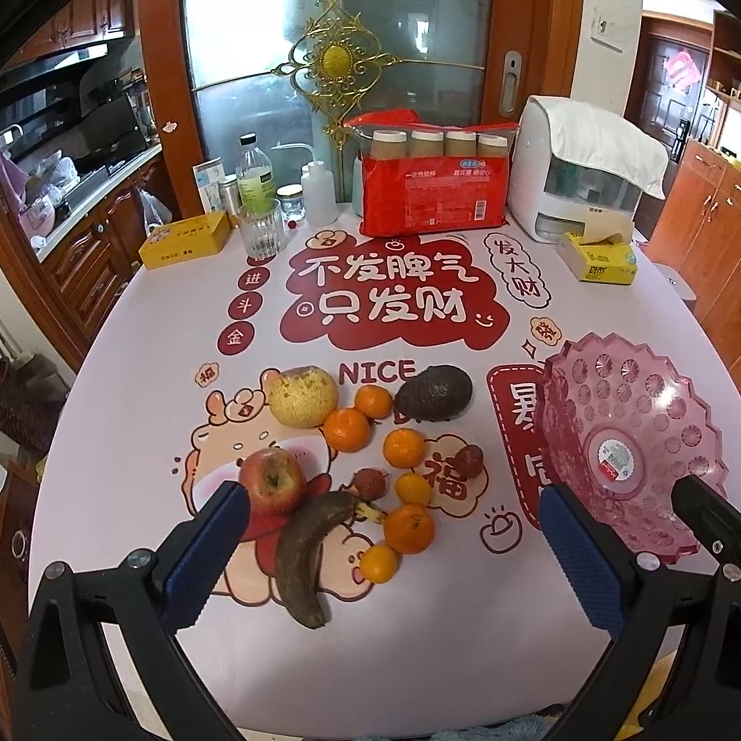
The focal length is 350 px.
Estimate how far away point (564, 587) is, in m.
0.269
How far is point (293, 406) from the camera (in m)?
0.329
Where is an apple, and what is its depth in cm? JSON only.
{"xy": [273, 479], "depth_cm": 28.5}
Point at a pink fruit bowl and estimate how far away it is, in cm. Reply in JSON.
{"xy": [625, 426], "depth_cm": 36.8}
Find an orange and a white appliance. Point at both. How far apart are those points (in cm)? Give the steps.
Orange: pixel (409, 528), depth ≈ 27.5 cm
White appliance: pixel (583, 168), depth ≈ 46.5 cm
Gap across the image ≈ 60.6 cm
Depth gap = 46.5 - 27.5 = 19.0 cm
Total distance = sqrt(gap across the image^2 + depth gap^2) = sqrt(60.6^2 + 19.0^2) = 63.5 cm
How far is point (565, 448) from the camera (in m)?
0.338
